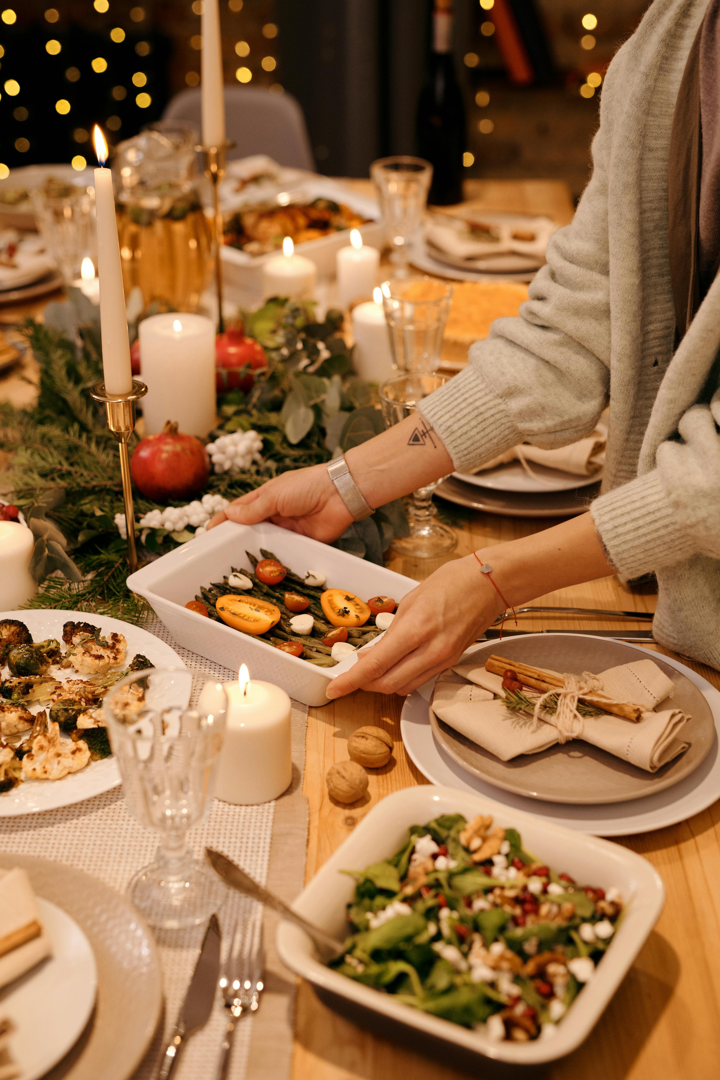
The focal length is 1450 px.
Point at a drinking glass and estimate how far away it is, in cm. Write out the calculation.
Position in the image: (170, 784)
Edge pixels: (161, 670), (176, 929)
Apparent size = sqrt((176 - 161)^2 + (929 - 670)^2) = 259 px
Physical size: about 17.1 cm
Depth = focal length * physical size / apparent size = 1450 * 17.1 / 259 = 95.7 cm
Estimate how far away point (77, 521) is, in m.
1.39
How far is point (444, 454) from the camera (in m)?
1.36
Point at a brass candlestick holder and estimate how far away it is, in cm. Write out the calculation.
Position in the image: (122, 433)
Edge pixels: (118, 394), (133, 571)
Apparent size = sqrt((133 - 118)^2 + (571 - 394)^2) = 178 px
Physical size: about 15.1 cm
Depth = focal length * physical size / apparent size = 1450 * 15.1 / 178 = 123.0 cm
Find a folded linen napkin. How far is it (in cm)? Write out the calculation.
Position in the image: (542, 735)
Edge pixels: (430, 705), (684, 725)
Apparent size = sqrt((684 - 430)^2 + (725 - 705)^2) = 255 px
Physical size: about 19.2 cm
Depth = focal length * physical size / apparent size = 1450 * 19.2 / 255 = 109.2 cm
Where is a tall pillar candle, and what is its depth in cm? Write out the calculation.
Position in the image: (111, 283)
Edge pixels: (96, 125), (118, 393)
Apparent size = sqrt((118 - 96)^2 + (393 - 125)^2) = 269 px
Physical size: about 22.1 cm
Depth = focal length * physical size / apparent size = 1450 * 22.1 / 269 = 119.1 cm
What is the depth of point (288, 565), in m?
1.34
